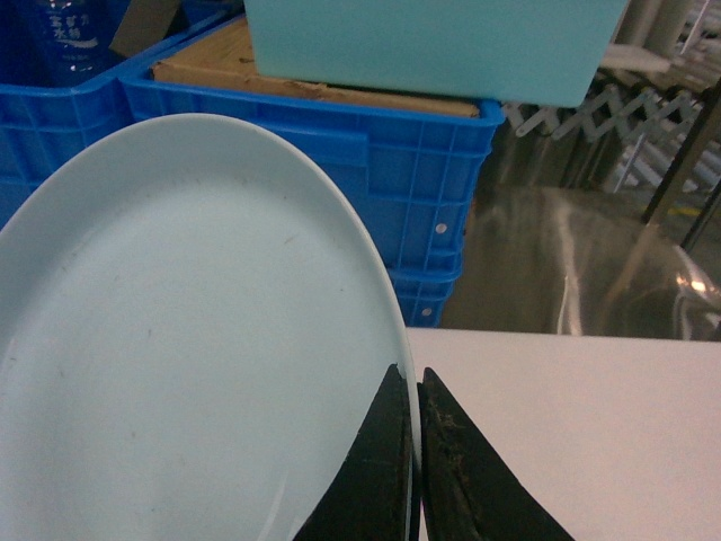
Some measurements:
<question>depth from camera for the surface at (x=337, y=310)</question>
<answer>11.6 cm</answer>
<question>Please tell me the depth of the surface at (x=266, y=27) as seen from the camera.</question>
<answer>38.5 cm</answer>
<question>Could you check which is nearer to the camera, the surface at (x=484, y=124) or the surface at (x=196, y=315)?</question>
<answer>the surface at (x=196, y=315)</answer>
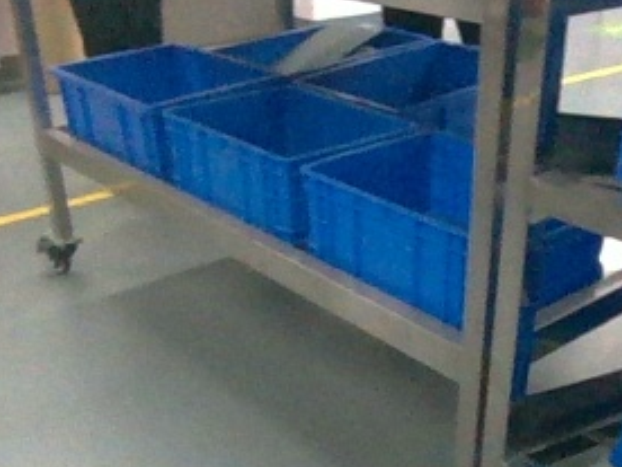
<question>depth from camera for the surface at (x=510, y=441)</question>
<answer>121.5 cm</answer>
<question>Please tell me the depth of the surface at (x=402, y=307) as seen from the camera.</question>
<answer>140.0 cm</answer>
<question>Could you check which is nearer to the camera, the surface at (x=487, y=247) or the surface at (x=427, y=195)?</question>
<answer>the surface at (x=487, y=247)</answer>
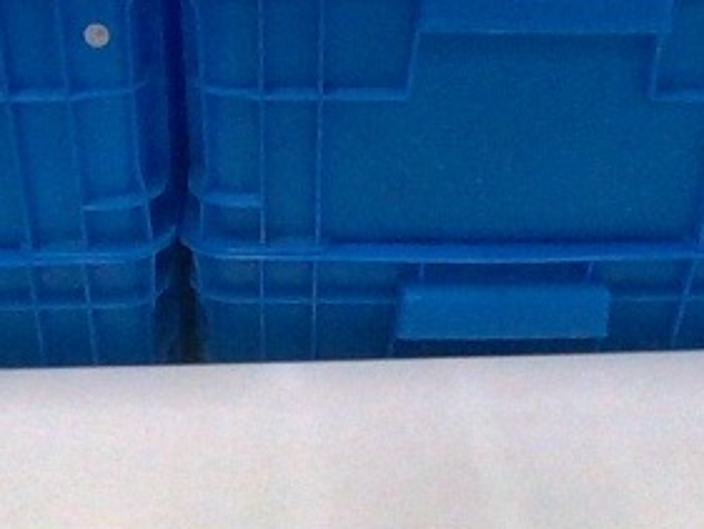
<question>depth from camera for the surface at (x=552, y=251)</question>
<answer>49.4 cm</answer>
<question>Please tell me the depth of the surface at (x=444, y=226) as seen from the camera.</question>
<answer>48.9 cm</answer>
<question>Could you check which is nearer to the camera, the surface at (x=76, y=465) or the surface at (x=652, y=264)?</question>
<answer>the surface at (x=76, y=465)</answer>
